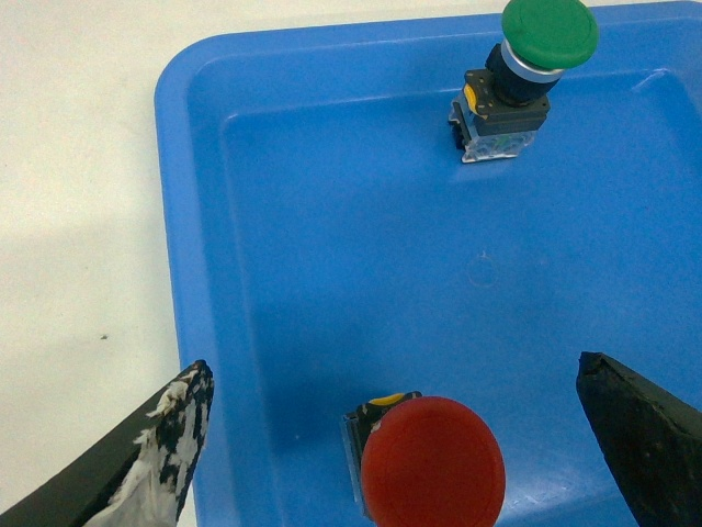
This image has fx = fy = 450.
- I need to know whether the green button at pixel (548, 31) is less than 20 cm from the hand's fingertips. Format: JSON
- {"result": true}
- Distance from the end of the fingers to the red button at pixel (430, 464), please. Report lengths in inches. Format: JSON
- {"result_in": 1.2}
